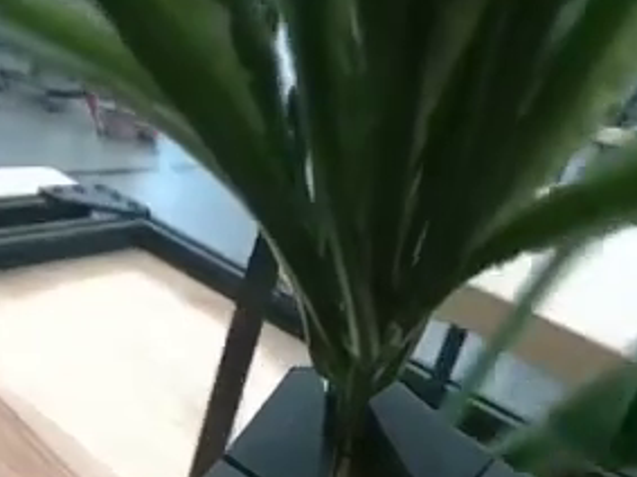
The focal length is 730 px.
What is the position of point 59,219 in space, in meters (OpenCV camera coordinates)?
(-0.189, -0.014, 0.520)

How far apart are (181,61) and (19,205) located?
0.467 meters

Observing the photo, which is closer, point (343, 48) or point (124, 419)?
point (343, 48)

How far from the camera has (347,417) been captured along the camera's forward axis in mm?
90

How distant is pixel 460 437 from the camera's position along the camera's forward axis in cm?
8.1

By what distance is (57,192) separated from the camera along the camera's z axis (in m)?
0.543

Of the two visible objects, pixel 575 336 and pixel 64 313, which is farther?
pixel 64 313

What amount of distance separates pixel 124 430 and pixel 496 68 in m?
0.295

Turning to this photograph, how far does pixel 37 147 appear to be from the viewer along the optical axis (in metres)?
3.527

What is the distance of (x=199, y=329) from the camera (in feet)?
1.457

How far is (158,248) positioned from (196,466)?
11.96 inches

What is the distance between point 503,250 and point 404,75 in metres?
0.024

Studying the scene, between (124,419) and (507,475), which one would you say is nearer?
(507,475)

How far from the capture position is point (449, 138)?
3.18 inches

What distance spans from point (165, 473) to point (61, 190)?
302mm

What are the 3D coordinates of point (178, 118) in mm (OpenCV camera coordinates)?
(-15, -13, 78)

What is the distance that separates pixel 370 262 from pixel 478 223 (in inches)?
0.51

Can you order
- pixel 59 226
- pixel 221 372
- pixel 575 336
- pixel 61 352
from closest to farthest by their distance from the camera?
pixel 575 336, pixel 221 372, pixel 61 352, pixel 59 226

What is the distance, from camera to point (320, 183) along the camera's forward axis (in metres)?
0.082

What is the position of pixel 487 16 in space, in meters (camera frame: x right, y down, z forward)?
(0.017, -0.022, 0.076)

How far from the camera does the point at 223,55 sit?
0.249ft

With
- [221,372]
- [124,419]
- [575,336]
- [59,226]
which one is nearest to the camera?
[575,336]

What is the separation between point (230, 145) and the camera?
7.9 centimetres
